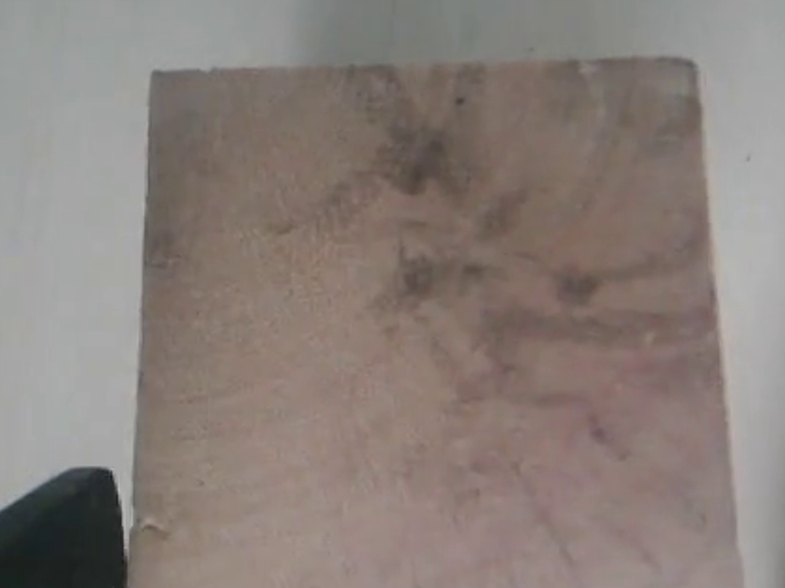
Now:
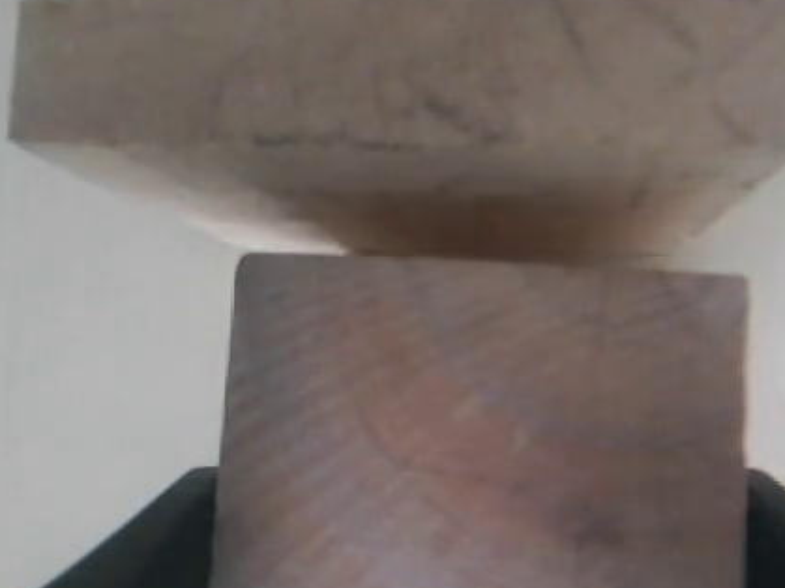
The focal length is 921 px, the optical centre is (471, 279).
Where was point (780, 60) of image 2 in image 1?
[722, 577]
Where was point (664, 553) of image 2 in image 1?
out of view
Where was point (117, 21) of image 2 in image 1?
[208, 548]
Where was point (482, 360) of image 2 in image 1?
out of view
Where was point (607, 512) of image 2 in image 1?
out of view
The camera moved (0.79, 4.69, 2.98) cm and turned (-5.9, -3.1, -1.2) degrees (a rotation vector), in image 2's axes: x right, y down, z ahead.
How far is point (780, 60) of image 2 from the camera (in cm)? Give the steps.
Match in image 1: (722, 577)
Lens distortion: small
Corrected for the turn = (722, 577) rotated by (5.9, 3.1, 1.2) degrees = (763, 485)
Parallax in y = 485 - 60 = 425 px
Pixels from centre = 485 - 279 = 206 px
Depth = (focal length * move down - pixels from centre * move ahead) / parallax = (921 * 4.69 - 206 * 2.98) / 425 = (4319.49 - 613.88) / 425 = 3705.61 / 425 = 8.7 cm
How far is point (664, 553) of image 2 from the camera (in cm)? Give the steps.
Match in image 1: out of view, so can't triangulate
Depth ~ 9.2 cm
